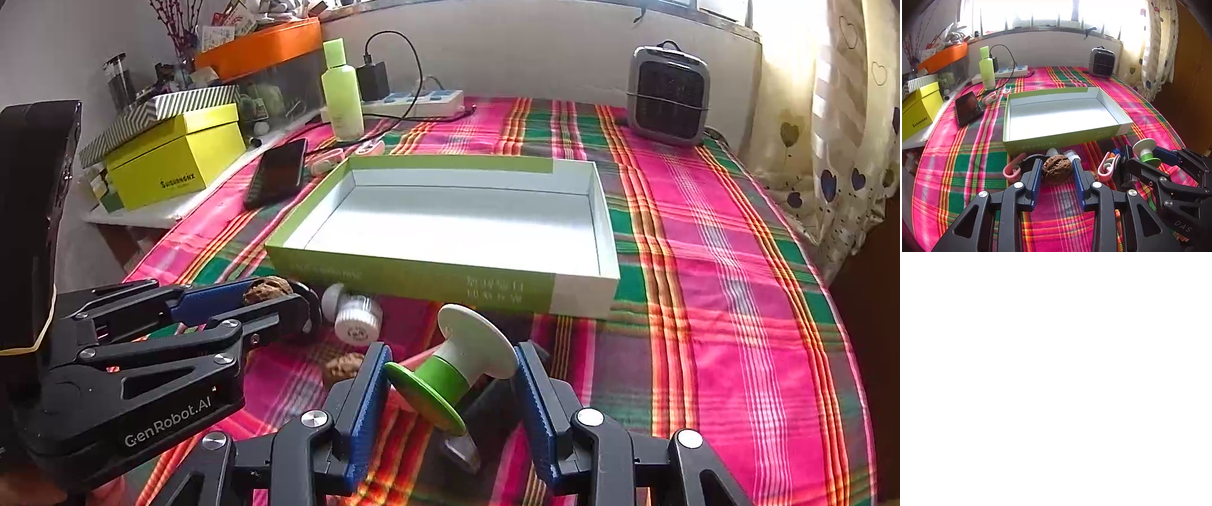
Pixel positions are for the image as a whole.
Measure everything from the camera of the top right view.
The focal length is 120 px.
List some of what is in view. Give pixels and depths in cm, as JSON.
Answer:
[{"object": "green-and-white open box", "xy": [1065, 114], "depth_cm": 25.9}, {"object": "phone", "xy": [969, 108], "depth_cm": 25.2}, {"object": "black grater-like bar", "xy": [1125, 174], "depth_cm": 15.0}, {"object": "brown walnut", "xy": [1057, 168], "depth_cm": 10.1}, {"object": "pink clip", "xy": [1013, 170], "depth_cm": 14.9}]

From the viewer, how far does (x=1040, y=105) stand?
278 millimetres

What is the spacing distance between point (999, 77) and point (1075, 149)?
418 millimetres

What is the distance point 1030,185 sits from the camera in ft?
0.253

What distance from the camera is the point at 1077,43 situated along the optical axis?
53.0 centimetres

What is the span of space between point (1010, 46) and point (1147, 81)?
2.488ft

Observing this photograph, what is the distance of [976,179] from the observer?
14.5 centimetres

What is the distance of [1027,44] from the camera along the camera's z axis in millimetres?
488

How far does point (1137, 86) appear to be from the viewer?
628 millimetres

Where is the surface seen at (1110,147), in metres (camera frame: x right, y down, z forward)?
(0.099, 0.029, 0.204)

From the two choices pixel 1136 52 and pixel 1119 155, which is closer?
pixel 1119 155

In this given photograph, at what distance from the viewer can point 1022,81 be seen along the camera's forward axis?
386 millimetres

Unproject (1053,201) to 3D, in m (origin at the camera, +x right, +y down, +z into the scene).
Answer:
(-0.004, 0.092, 0.137)

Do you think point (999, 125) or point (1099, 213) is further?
point (999, 125)

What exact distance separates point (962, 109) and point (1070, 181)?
1.055 feet

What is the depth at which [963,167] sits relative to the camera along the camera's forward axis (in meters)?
0.154

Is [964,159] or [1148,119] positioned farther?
[1148,119]

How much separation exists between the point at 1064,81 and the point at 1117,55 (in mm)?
549
